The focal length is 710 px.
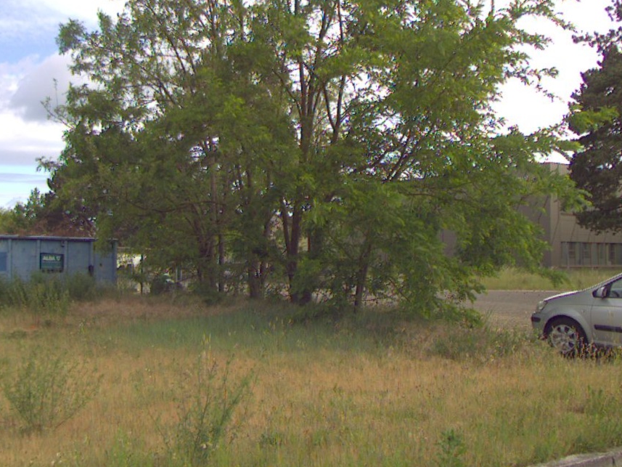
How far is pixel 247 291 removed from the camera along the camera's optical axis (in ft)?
54.5

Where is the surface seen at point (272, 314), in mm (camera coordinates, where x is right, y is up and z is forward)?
(-696, -1366, 12580)

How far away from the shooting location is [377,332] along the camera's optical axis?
1183 cm

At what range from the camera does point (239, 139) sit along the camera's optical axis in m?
11.3

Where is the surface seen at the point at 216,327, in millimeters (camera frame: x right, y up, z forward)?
(-1598, -1520, 11845)

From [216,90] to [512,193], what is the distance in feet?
17.3

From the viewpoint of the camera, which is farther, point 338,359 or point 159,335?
point 159,335

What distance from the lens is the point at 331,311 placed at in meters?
12.6

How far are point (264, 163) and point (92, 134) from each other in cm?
509

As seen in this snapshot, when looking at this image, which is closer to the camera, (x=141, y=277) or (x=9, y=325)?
(x=9, y=325)

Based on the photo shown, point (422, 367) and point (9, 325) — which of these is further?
point (9, 325)

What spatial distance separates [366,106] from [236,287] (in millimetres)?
4324

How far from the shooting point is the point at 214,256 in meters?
15.5

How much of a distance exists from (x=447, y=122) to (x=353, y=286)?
11.2ft

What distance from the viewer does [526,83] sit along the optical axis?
13.9 m

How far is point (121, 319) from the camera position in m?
12.3

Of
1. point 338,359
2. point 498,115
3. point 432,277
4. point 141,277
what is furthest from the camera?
point 141,277

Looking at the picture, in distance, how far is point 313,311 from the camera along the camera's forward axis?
12.4m

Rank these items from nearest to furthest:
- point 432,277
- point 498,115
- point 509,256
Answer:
point 432,277, point 509,256, point 498,115

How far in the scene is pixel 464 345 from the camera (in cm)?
1060

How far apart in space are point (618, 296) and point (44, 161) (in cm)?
1301

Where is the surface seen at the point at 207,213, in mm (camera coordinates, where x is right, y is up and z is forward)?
(-2421, 455, 16317)

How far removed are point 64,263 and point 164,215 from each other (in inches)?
115
